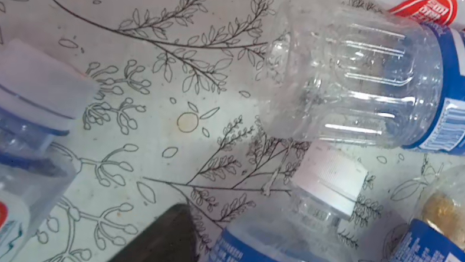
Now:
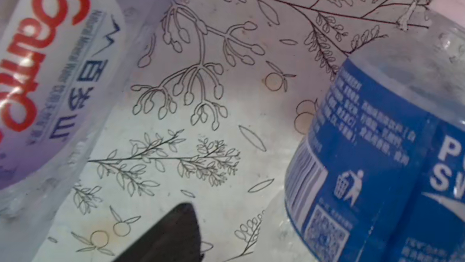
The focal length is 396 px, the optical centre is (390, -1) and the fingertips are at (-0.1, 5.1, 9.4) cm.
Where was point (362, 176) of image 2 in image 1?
out of view
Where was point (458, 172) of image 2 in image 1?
out of view
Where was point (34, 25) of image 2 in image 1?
out of view
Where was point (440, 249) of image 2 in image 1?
out of view
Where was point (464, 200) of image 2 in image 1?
out of view
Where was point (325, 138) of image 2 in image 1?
out of view
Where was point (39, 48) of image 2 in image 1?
out of view
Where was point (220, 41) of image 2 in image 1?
[92, 225]
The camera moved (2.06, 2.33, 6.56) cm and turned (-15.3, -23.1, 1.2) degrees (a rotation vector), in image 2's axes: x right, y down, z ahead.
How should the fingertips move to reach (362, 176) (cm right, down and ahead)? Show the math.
Match in image 1: out of view, so can't triangulate
Estimated depth: about 10.4 cm
Right of the camera: about -0.7 cm
Down from the camera: about 4.3 cm
From the fingertips = (right, down, depth) - fingertips = (-0.7, 4.3, 10.4) - (-0.1, 5.1, 9.4) = (-0.6, -0.8, 1.0) cm
Would closing now pinch that exact spot? maybe
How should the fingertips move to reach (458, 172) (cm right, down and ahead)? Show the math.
Match in image 1: out of view, so can't triangulate
Estimated depth: about 10.3 cm
Right of the camera: about 1.8 cm
Down from the camera: about 4.2 cm
From the fingertips = (right, down, depth) - fingertips = (1.8, 4.2, 10.3) - (-0.1, 5.1, 9.4) = (1.9, -0.9, 0.9) cm
Would closing now pinch that exact spot? maybe
